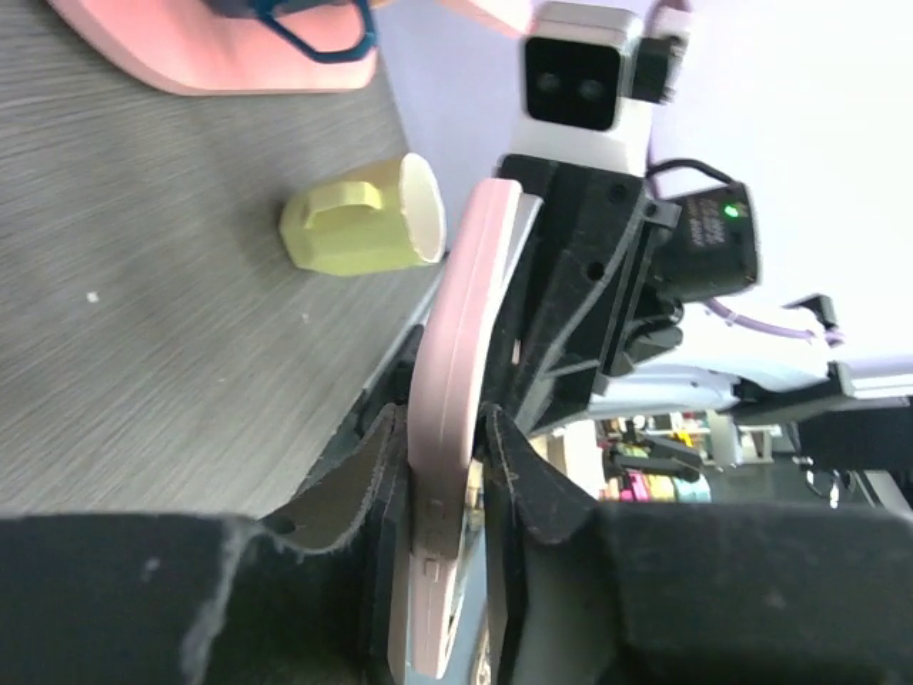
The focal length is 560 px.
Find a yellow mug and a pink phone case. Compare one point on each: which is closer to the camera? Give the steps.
Yellow mug: pixel (373, 220), depth ≈ 39.1 cm
Pink phone case: pixel (448, 371), depth ≈ 9.6 cm
Compare the depths: 9.6 < 39.1
Closer: pink phone case
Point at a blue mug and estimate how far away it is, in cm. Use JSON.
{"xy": [331, 57], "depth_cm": 33.9}
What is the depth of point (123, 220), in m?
0.302
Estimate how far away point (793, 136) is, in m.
0.648
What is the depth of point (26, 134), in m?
0.258
